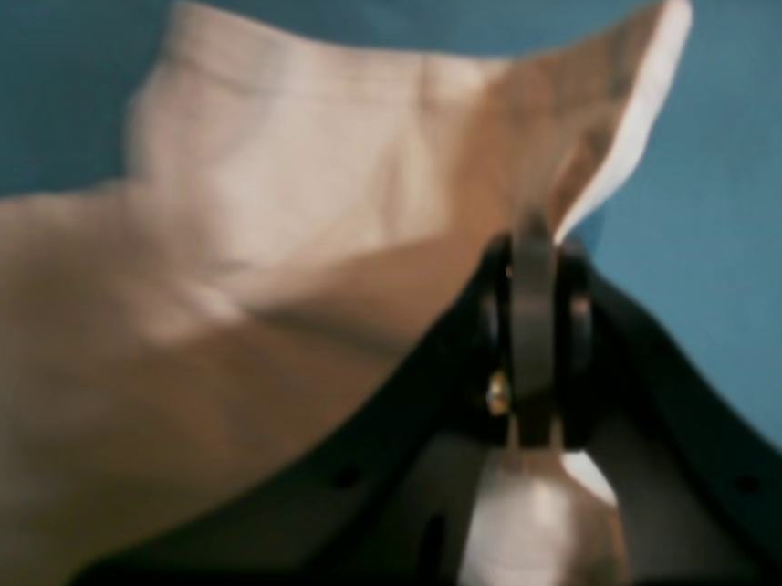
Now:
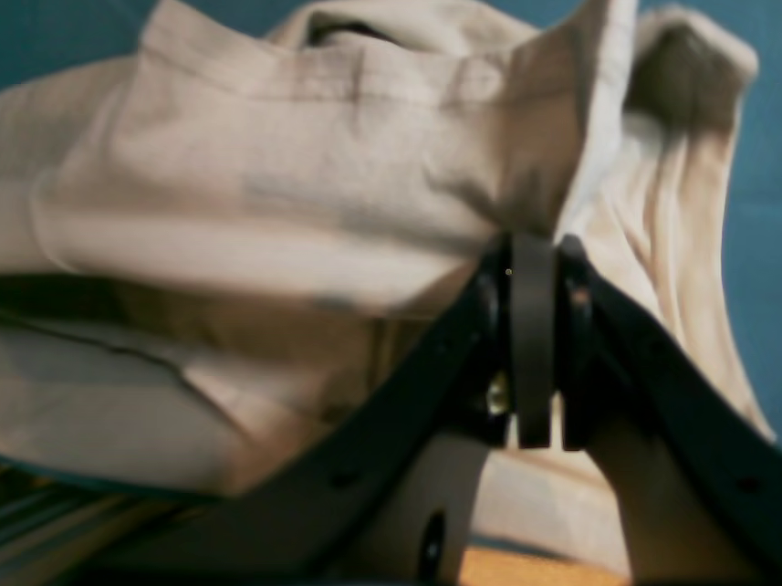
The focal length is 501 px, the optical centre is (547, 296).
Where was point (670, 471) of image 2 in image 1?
on the gripper
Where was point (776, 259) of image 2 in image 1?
out of view
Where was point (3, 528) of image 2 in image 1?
out of view
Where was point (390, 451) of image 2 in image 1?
on the gripper
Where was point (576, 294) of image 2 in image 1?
on the gripper
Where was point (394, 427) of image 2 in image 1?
on the gripper
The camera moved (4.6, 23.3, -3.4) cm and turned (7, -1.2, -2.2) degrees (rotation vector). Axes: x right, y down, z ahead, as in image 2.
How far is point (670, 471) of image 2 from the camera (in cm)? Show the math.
In image 1: it moves with the camera, so can't triangulate
Estimated depth ≈ 6.4 cm
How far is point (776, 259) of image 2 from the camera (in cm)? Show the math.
In image 1: out of view, so can't triangulate
Estimated depth ≈ 20.2 cm
